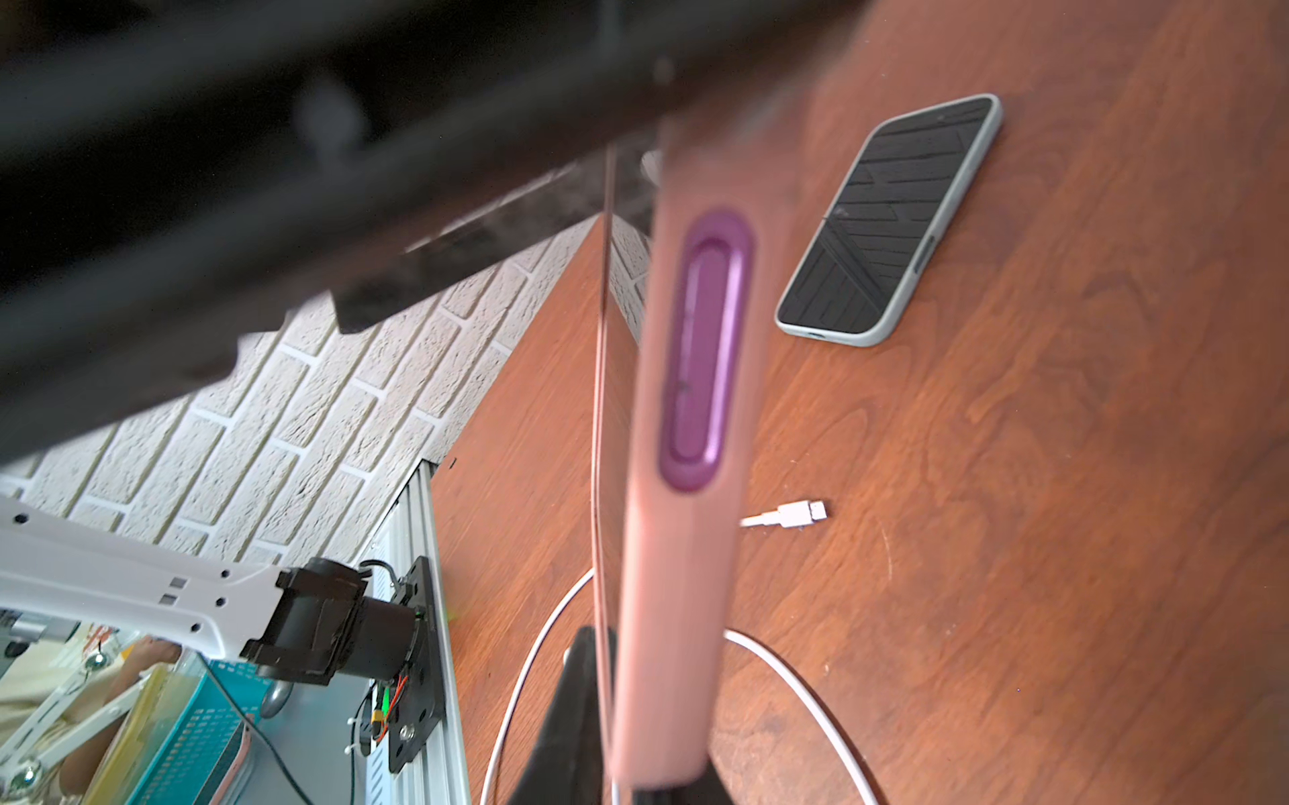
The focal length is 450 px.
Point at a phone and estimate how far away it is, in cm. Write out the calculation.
Position in the image: (856, 275)
Opposite edges: (824, 339), (947, 102)
Apparent span = √((947 − 824)² + (339 − 102)²) = 267 px
True span ≈ 15.7 cm
Depth = focal length × true span / apparent span = 450 × 15.7 / 267 = 26.5 cm
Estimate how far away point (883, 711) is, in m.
0.17
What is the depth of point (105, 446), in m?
0.55
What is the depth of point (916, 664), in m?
0.17
